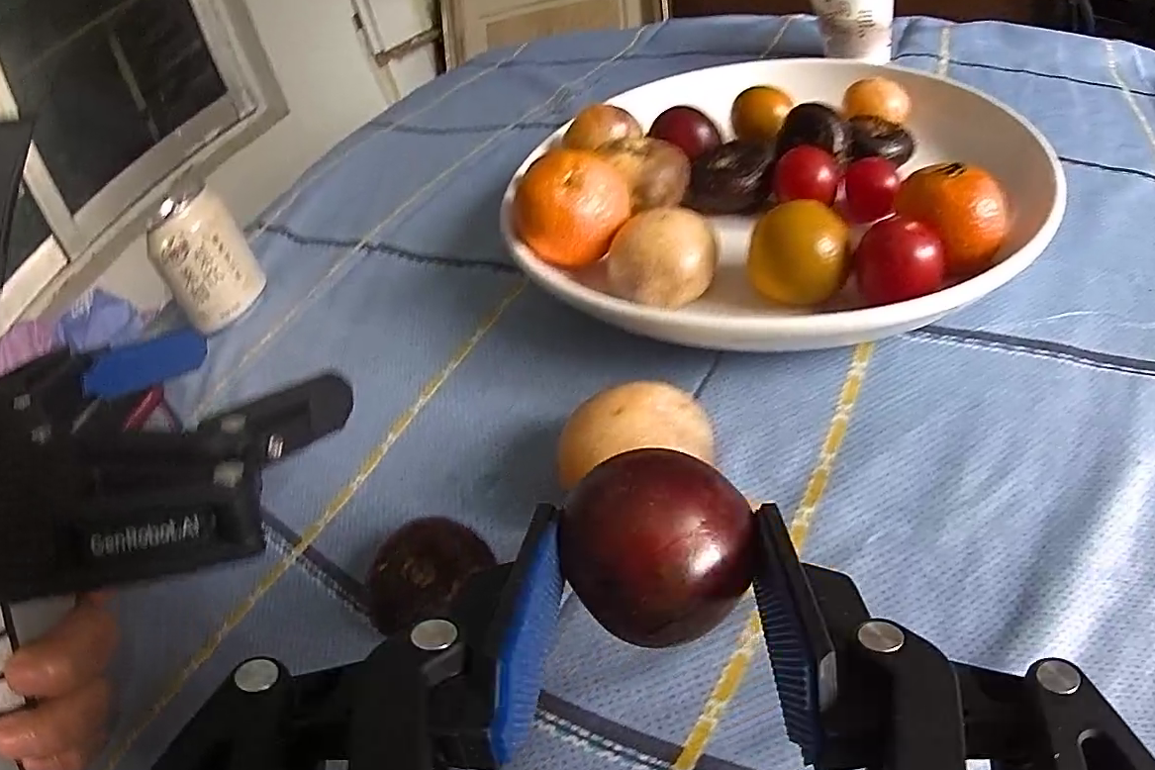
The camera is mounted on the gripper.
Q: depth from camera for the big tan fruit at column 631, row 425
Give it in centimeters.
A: 16.8 centimeters
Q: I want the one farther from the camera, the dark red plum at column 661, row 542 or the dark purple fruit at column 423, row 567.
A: the dark purple fruit
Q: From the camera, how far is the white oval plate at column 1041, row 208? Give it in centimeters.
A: 20.0 centimeters
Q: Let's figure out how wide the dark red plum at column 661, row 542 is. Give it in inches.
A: 1.5 inches
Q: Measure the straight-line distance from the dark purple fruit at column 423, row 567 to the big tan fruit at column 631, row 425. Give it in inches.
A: 2.9 inches
